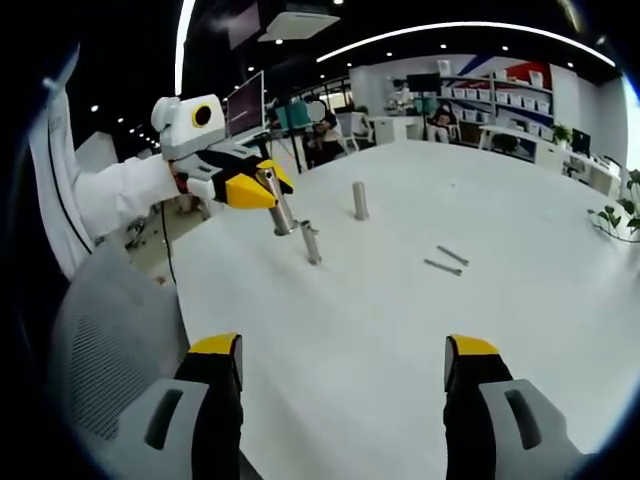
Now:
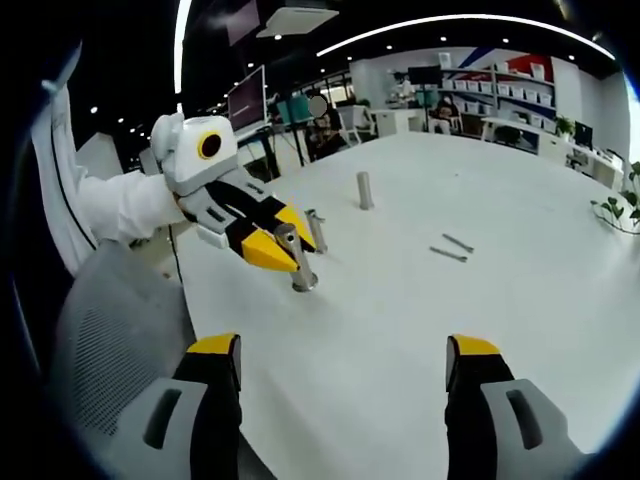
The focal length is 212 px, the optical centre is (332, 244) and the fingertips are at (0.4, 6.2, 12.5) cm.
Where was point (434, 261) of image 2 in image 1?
[429, 273]
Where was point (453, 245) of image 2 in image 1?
[448, 257]
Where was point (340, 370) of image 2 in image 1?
[335, 375]
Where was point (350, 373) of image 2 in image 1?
[345, 378]
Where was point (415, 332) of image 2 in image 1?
[410, 341]
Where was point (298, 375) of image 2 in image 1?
[293, 380]
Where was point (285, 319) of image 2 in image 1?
[280, 325]
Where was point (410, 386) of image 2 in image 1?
[405, 392]
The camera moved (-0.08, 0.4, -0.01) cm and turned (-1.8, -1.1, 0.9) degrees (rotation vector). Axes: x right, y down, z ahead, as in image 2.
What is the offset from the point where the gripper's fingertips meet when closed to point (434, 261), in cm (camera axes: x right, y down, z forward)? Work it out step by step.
In image 1: (429, 273)
Lens distortion: small
With the camera's turn undone = (429, 273) rotated by (1.8, 1.1, -0.9) degrees = (434, 265)
Parallax in y = 265 - 261 = 4 px, too small to triangulate
Depth ≈ 23.5 cm
Right of the camera ≈ 12.3 cm
Down from the camera ≈ 2.1 cm
Offset = (right, down, depth) - fingertips = (12.3, 2.1, 23.5) - (0.4, 6.2, 12.5) = (11.9, -4.1, 11.0) cm
Would closing now pinch that exact spot? no
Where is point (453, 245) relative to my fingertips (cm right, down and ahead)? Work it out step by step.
In image 1: (448, 257)
Lens distortion: too large to triangulate
Depth ≈ 25.0 cm
Right of the camera ≈ 16.1 cm
Down from the camera ≈ 0.2 cm
Offset = (right, down, depth) - fingertips = (16.1, 0.2, 25.0) - (0.4, 6.2, 12.5) = (15.7, -6.0, 12.5) cm
Would closing now pinch that exact spot? no
